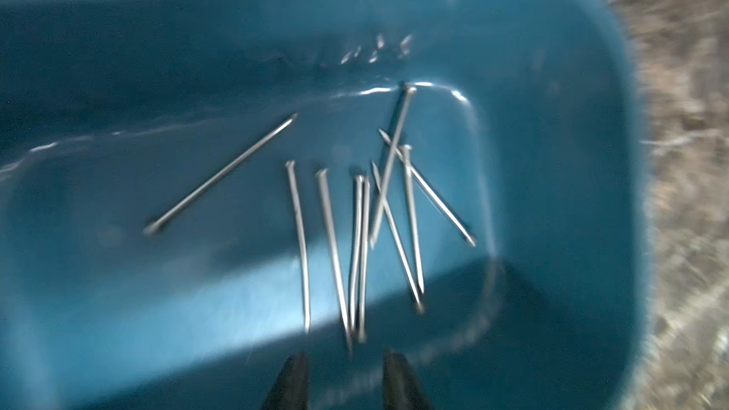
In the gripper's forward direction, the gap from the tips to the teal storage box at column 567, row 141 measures 0.049 metres.
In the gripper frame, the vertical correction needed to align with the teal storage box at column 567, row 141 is 0.057 metres up.
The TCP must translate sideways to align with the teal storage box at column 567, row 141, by 0.087 metres right.
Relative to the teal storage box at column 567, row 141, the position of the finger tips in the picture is lower.
